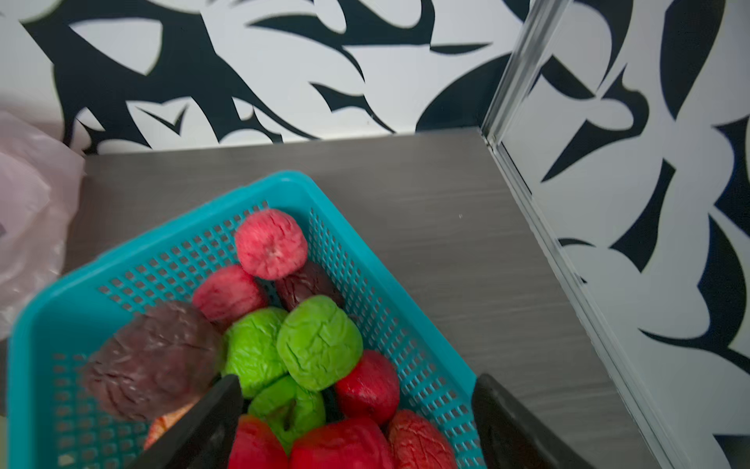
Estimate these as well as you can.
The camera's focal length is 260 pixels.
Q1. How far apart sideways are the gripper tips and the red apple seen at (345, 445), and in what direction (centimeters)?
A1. Left: 1.4 cm

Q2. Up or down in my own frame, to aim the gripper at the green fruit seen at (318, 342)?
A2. Down

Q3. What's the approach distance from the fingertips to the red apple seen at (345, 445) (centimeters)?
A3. Approximately 3.3 cm

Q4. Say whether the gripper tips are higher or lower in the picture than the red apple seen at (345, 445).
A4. Higher

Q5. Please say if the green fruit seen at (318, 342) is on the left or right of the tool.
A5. Left

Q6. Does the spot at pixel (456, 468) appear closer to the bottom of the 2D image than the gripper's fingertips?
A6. Yes

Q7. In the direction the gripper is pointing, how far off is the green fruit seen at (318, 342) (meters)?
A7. Approximately 0.080 m

